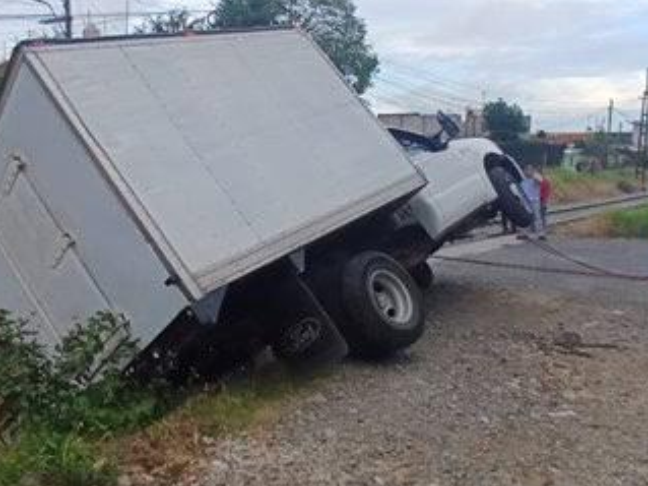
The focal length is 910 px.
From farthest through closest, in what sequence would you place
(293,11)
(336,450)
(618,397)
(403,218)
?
(293,11), (403,218), (618,397), (336,450)

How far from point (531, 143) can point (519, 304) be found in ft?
121

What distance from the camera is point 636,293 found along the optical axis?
10.9 meters

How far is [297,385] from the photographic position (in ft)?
21.1

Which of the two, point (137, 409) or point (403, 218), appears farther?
point (403, 218)

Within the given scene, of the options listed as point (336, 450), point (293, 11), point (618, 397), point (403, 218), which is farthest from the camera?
point (293, 11)

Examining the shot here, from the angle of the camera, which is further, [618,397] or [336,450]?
[618,397]

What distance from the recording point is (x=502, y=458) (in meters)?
5.11

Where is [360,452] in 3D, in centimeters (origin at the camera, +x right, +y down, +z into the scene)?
(21, 118, 515)

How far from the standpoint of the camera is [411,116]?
160 ft

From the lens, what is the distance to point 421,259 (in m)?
9.28

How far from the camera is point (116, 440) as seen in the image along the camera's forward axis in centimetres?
523

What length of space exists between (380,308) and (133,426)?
7.97ft

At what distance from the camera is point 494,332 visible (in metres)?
8.38

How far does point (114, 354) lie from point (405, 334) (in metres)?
2.41

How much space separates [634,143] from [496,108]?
16024mm

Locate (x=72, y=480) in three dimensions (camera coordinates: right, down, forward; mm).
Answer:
(-1248, 1177, 4512)

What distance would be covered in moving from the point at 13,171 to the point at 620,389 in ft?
15.0

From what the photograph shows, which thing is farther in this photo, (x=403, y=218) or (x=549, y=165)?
(x=549, y=165)

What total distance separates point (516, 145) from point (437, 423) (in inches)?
1558

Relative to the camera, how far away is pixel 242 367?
692cm

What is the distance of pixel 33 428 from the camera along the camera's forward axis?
16.5ft

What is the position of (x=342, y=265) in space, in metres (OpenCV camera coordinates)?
(0.15, 0.18, 7.28)
